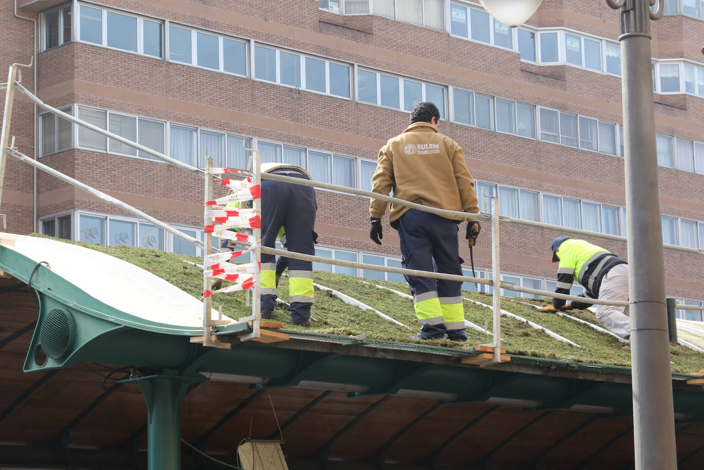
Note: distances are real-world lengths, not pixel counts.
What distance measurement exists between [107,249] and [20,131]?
39.8 metres

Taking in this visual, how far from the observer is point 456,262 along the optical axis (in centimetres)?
2080

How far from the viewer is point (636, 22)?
15172mm

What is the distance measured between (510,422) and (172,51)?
40.1 metres

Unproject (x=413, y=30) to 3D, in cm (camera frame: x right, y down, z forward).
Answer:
(230, -767, 7800)

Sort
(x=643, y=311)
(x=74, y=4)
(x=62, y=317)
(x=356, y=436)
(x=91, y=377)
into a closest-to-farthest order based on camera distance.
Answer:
(x=643, y=311) < (x=62, y=317) < (x=91, y=377) < (x=356, y=436) < (x=74, y=4)

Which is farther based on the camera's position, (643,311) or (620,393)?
(620,393)

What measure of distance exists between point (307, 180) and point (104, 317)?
219 centimetres

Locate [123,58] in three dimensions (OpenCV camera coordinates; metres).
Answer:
(-6.98, -5.37, 63.34)

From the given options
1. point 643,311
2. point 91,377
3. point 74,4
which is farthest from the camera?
point 74,4

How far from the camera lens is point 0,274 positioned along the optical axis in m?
19.6

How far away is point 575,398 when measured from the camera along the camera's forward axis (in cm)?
2348

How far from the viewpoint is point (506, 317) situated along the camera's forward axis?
2758 cm

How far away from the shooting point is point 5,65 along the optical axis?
6412cm

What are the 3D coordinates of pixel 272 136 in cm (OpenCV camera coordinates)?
(-266, -328, 6937)

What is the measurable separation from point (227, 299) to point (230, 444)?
12.9 feet

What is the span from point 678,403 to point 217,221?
401 inches

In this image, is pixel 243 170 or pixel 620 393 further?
pixel 620 393

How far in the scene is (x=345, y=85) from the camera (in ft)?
241

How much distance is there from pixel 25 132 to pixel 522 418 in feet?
129

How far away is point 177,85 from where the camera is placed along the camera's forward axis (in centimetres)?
6531

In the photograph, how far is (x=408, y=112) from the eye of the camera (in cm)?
7694
